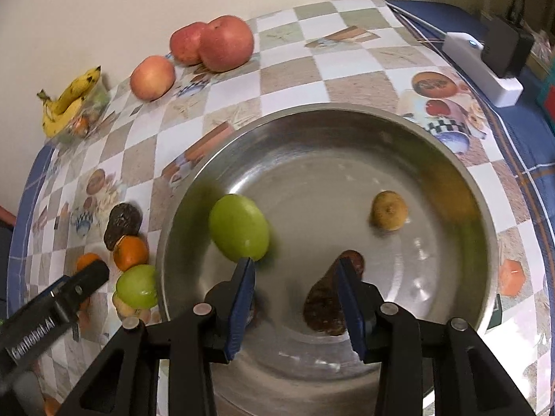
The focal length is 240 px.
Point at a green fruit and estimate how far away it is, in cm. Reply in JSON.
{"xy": [239, 226], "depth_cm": 15.3}
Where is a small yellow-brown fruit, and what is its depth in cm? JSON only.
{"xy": [389, 211], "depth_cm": 14.8}
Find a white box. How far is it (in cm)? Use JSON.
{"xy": [480, 64], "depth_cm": 17.9}
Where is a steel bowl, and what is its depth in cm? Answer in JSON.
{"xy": [334, 124], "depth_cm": 18.4}
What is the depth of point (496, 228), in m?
0.14
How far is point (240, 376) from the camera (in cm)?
13.3
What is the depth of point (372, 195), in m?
0.18
